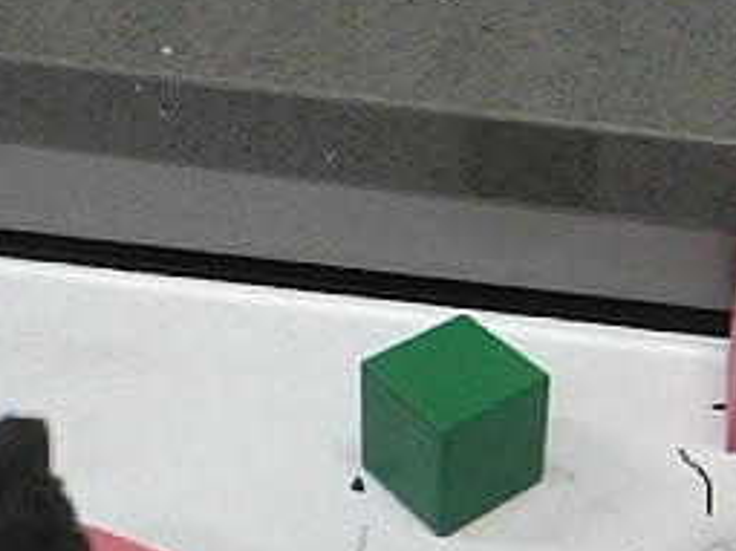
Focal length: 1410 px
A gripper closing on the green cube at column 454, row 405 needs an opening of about 7.2 centimeters.
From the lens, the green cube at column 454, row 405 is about 47.7 centimeters away.
